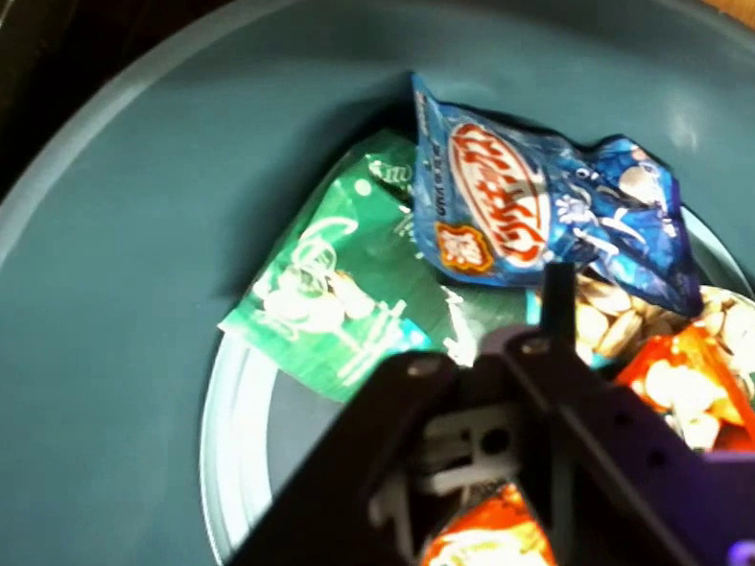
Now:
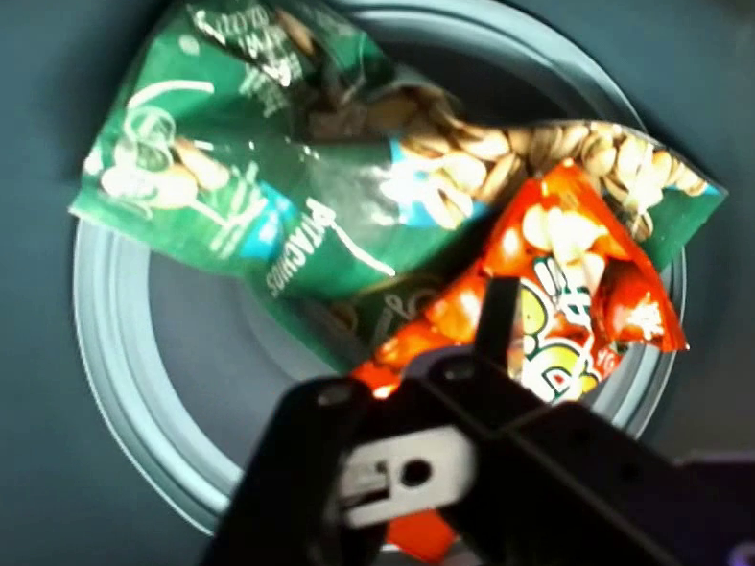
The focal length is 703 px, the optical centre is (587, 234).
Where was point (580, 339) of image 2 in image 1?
hidden
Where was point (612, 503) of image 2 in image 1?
on the gripper
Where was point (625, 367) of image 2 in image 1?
hidden
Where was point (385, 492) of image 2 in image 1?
on the gripper
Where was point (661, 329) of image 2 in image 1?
out of view
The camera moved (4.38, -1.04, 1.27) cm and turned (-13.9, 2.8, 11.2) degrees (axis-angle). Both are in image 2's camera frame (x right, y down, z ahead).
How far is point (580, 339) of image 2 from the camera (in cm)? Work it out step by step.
Same point in image 1: hidden, so can't triangulate
Depth by eye: about 24.7 cm
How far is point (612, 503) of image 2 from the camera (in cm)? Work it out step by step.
Same point in image 1: it moves with the camera, so can't triangulate
Depth by eye: about 8.0 cm
